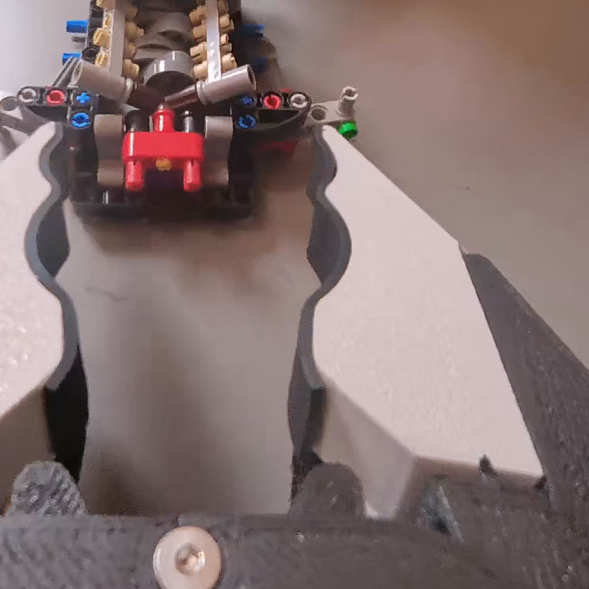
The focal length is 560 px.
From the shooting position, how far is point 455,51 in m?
0.215

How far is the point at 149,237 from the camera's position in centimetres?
16.7

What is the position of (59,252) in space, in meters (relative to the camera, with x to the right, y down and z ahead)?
(-0.046, -0.008, 0.102)

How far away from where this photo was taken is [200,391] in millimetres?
159

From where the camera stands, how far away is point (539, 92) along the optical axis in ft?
0.710

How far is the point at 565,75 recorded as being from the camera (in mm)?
221

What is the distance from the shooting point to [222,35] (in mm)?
155

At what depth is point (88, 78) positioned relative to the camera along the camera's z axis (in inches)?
5.34

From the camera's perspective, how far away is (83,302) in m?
0.158

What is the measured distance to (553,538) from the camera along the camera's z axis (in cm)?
6.8
